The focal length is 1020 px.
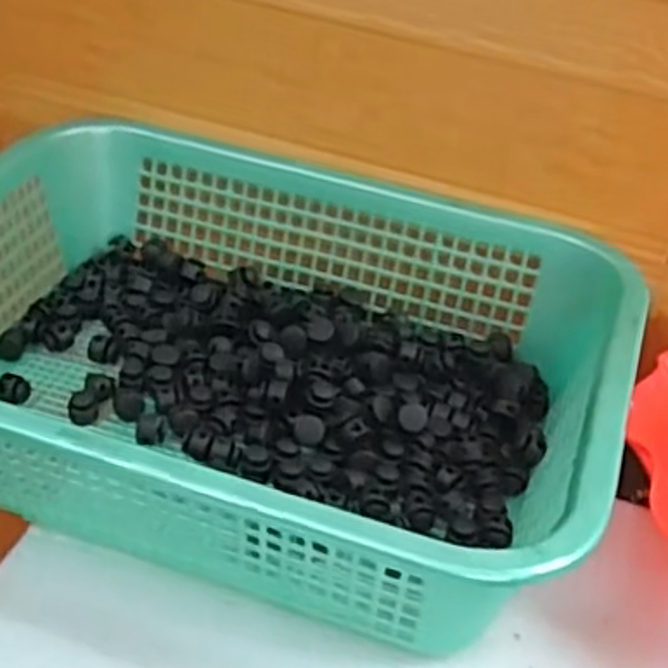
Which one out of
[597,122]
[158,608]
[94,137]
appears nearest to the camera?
[158,608]

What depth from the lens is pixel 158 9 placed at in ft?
2.164

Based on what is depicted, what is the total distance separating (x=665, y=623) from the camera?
1.674ft

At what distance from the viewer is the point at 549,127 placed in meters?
0.607

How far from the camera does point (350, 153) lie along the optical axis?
66.9 cm

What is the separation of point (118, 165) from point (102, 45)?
0.267 feet

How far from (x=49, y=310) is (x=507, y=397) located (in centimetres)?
28.9

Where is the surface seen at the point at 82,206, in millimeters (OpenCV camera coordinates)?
(-167, -84, 678)

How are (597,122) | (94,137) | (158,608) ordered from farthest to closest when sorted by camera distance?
(94,137), (597,122), (158,608)

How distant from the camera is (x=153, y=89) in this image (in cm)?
69.3

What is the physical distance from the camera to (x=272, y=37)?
0.646 m

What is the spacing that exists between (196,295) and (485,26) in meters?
0.234

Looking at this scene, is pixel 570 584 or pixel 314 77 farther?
pixel 314 77

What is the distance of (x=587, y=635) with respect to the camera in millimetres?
500

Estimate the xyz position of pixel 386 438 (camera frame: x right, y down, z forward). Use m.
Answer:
(0.030, 0.059, 0.574)

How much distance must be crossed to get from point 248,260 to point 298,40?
142mm

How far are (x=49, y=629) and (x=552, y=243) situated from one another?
36.0 centimetres

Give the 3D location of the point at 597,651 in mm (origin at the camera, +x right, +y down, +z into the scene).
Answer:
(128, 155, 493)

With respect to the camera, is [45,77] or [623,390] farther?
[45,77]

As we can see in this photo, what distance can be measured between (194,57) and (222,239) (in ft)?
0.386

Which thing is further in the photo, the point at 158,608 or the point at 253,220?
the point at 253,220

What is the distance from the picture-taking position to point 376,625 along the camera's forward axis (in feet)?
1.500

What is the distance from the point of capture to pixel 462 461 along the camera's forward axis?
1.835 ft
